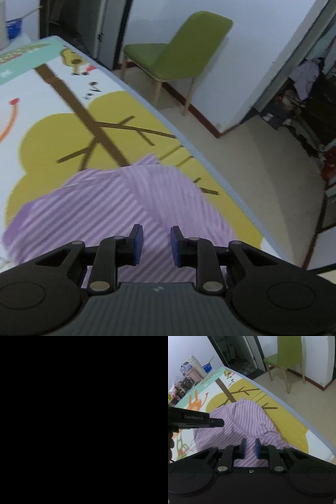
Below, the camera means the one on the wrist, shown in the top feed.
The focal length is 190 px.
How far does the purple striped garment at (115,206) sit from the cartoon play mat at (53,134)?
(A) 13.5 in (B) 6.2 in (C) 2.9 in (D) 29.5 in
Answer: B
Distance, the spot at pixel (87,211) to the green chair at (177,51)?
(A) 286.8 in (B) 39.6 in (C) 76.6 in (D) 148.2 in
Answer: B
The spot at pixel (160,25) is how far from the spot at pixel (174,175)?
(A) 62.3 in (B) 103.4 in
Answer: A
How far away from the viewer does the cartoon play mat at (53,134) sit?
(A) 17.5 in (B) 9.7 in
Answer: B
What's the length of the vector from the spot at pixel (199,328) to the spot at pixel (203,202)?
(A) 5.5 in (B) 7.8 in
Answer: B
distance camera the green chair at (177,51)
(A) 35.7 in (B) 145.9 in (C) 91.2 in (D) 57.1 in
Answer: A
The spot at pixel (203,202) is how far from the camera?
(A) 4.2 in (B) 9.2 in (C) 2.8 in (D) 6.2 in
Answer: B
